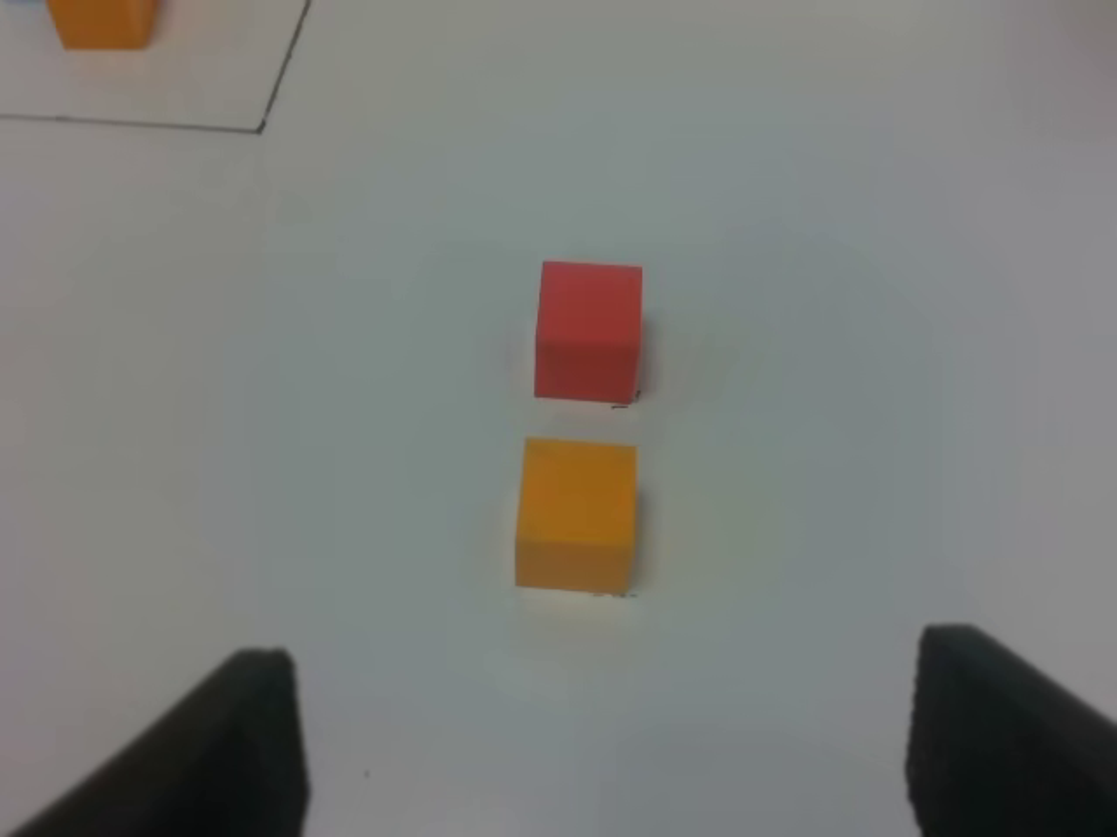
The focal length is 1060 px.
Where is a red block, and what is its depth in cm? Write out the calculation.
Pixel: (592, 330)
Edge pixels: (585, 400), (593, 264)
Apparent span = √((593 - 585)² + (400 - 264)²) = 136 px
Physical span ≈ 5.5 cm
Distance = focal length × physical span / apparent span = 1060 × 5.5 / 136 = 42.9 cm
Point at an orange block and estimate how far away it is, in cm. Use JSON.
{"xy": [578, 510], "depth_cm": 36.7}
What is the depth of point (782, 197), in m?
0.513
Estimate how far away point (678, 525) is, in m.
0.411
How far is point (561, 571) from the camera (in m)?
0.380
